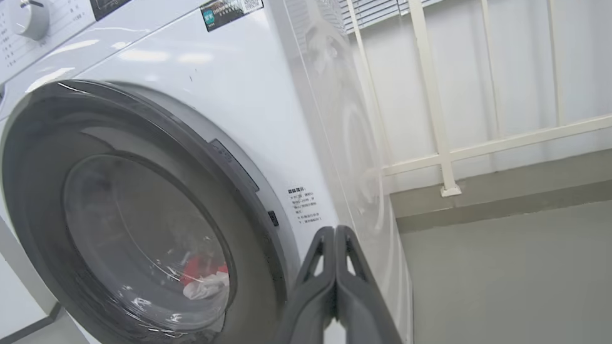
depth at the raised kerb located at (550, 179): 105.2 centimetres
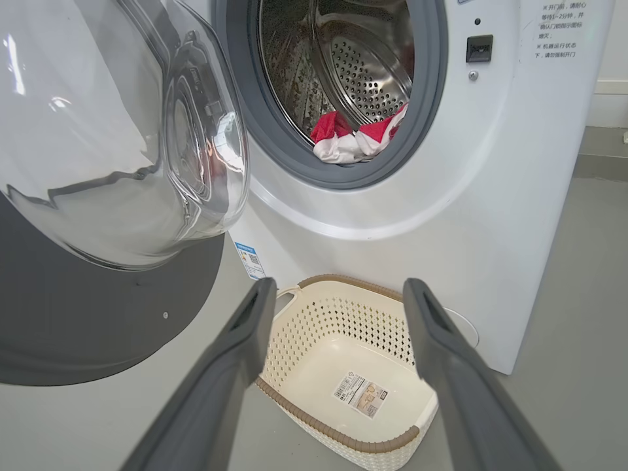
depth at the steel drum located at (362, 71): 75.7 centimetres
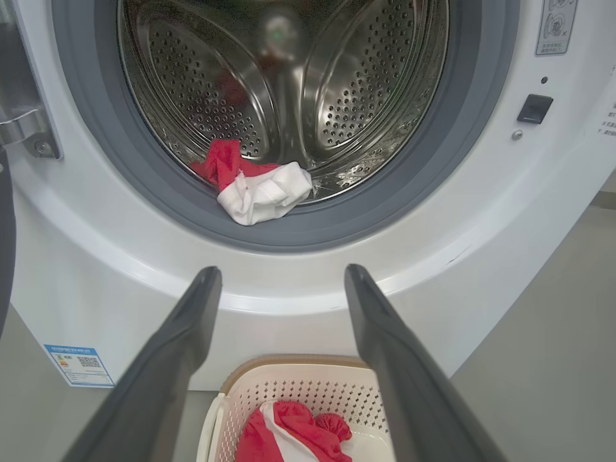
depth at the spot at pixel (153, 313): 34.3 centimetres
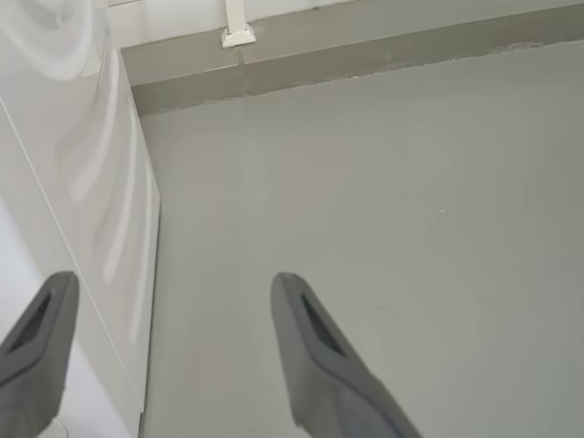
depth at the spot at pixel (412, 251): 69.6 centimetres
